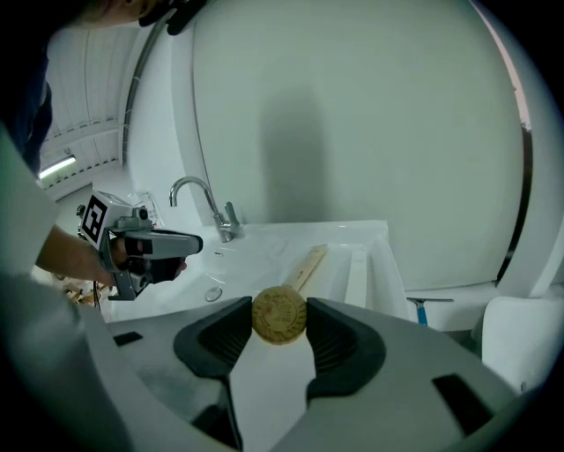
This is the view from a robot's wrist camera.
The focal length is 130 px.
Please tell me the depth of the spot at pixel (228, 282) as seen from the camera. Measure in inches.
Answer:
Around 17.7 in.
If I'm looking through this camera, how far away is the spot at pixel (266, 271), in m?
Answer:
Around 0.360 m.
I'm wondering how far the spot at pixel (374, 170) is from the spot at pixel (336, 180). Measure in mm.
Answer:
Around 125 mm.
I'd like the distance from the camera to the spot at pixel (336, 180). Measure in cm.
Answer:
Around 41.3 cm.
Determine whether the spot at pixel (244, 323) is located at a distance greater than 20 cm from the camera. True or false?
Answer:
False.
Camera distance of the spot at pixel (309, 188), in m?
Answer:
Around 0.466 m.
